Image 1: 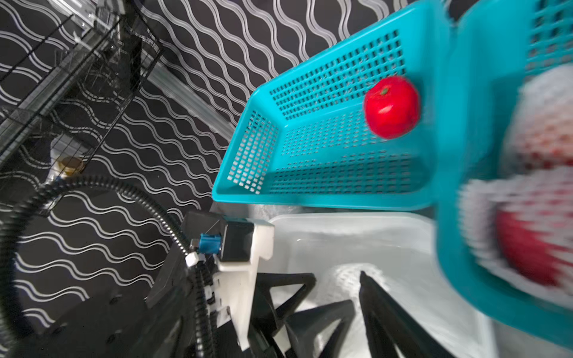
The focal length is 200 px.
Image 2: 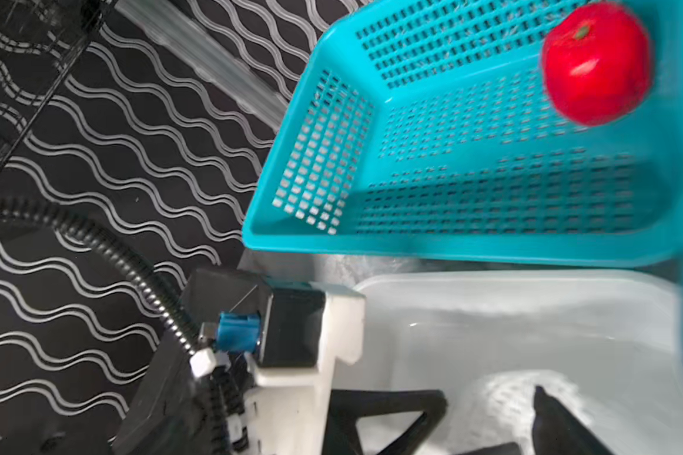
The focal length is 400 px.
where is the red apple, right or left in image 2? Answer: Right.
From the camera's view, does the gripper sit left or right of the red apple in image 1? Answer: Left.
